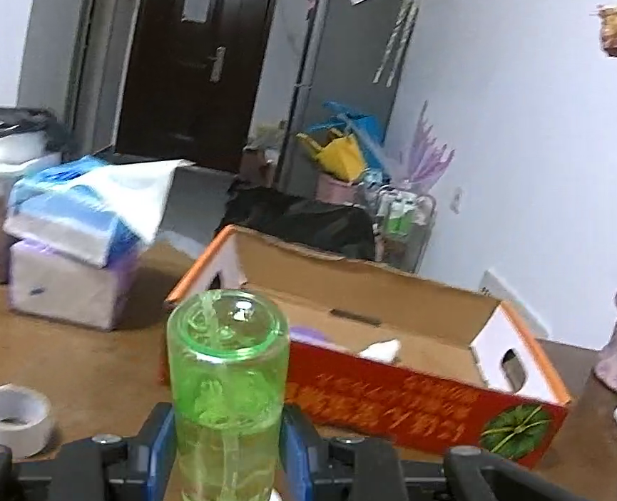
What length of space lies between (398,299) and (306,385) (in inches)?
9.60

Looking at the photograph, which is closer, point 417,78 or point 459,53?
point 459,53

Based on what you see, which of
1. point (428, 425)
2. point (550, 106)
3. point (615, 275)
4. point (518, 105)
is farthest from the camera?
point (518, 105)

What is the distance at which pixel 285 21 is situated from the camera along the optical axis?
14.551 feet

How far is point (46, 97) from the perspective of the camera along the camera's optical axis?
2.776m

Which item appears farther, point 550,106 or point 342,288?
point 550,106

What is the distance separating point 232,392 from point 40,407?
0.242 meters

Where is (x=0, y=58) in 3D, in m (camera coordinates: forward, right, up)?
(2.248, -1.515, 1.009)

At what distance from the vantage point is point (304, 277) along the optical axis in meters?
0.600

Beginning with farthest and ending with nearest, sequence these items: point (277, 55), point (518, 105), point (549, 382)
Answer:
point (277, 55) > point (518, 105) > point (549, 382)

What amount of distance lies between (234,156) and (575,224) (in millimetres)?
3875

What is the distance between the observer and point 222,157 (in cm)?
476.6

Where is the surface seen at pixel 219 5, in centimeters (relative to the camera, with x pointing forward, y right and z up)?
(431.5, -72.1, 217.7)

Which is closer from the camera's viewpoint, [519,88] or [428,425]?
[428,425]

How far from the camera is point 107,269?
0.427m

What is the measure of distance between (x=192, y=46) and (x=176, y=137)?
0.849 metres

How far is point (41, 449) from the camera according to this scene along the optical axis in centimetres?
28.9

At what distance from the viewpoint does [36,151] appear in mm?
468

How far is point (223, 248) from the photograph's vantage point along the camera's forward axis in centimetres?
54.2

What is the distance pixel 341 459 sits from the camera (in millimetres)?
106

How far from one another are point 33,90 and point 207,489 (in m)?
2.984

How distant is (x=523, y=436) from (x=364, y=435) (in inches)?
5.18

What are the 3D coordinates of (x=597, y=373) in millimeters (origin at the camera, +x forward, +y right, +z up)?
(641, 402, -159)
